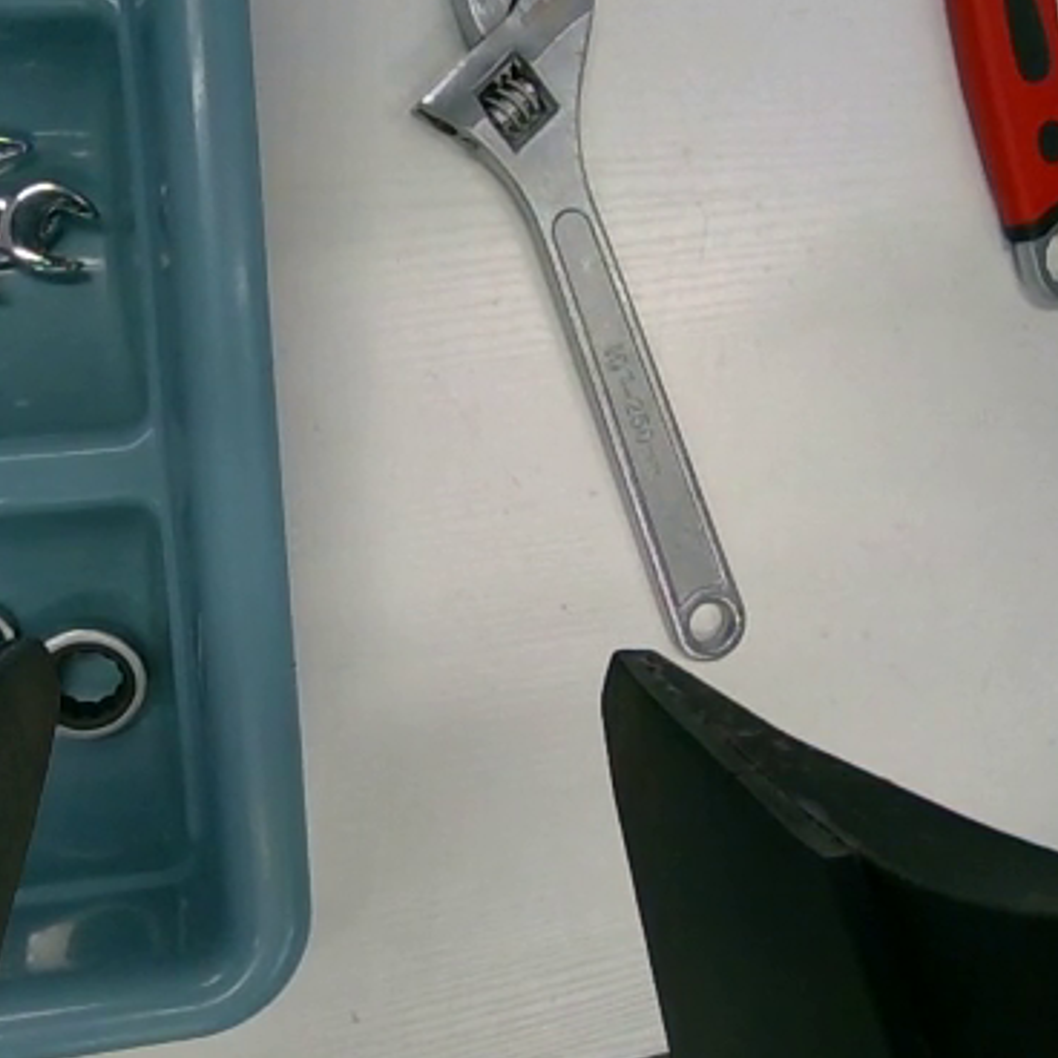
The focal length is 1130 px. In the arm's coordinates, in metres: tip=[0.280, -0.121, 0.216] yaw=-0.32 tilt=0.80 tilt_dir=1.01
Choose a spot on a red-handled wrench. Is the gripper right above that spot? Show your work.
Red-handled wrench: at (1019, 70)
Going straight down, the gripper lands at: (234, 565)
Error right in the picture: about 0.263 m
Error up in the picture: about 0.147 m
Picture right, in the arm's axes = (cos(yaw), sin(yaw)) = (cos(-0.32), sin(-0.32)) = (0.949, -0.315)
Picture up, in the arm's axes = (-sin(yaw), cos(yaw)) = (0.315, 0.949)
Move = error right * picture right + error up * picture up = 0.263 * (0.949, -0.315) + 0.147 * (0.315, 0.949) = (0.296, 0.057) m
Goal = tip + move = (0.280, -0.121) + (0.296, 0.057) = (0.576, -0.064) m
Distance to move = sqrt(0.296^2 + 0.057^2) = 0.301 m
Lined up (within 0.02 m)? 0.301 >= 0.02, so no
